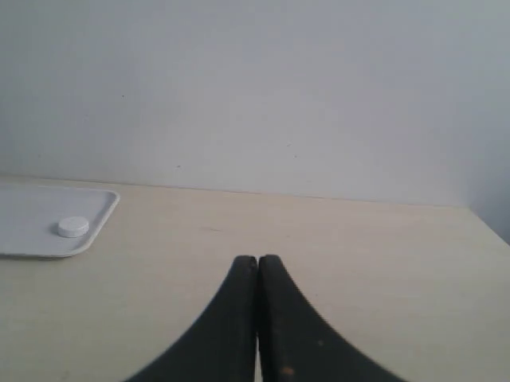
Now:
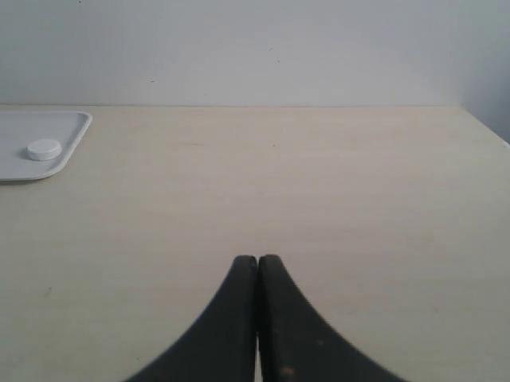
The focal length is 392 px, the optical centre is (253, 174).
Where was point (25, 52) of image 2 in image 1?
[68, 135]
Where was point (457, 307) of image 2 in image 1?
out of view
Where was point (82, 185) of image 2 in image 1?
[105, 265]
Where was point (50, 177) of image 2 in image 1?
[77, 255]
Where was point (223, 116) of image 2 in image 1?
[241, 203]
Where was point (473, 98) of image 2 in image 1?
[480, 202]
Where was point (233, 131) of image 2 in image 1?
[250, 219]
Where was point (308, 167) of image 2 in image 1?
[320, 262]
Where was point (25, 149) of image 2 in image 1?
[55, 225]
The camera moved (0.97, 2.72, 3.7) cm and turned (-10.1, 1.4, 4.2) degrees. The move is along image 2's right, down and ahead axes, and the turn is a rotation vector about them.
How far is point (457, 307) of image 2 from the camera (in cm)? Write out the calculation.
In image 1: out of view, so can't triangulate
Depth ≈ 33.8 cm
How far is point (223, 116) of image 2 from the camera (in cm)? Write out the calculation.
In image 1: (241, 203)
Lens distortion: small
Without the rotation = (241, 203) rotated by (10.1, -1.4, -4.2) degrees = (231, 135)
Parallax in y = 135 − 116 = 19 px
Pixels from centre = 135 − 174 = -39 px
Depth = (focal length × move down − pixels from centre × move ahead) / parallax = (392 × 2.72 − (-39) × 3.7) / 19 = (1066.24 − (-144.3)) / 19 = 1210.54 / 19 = 63.7 cm
